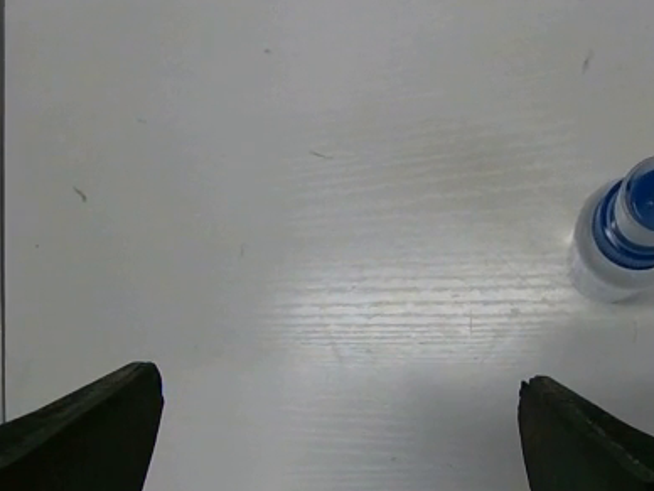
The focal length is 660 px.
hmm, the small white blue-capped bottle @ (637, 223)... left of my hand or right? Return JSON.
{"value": "right"}
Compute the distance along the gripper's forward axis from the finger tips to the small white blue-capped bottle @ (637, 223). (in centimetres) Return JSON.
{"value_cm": 2.0}
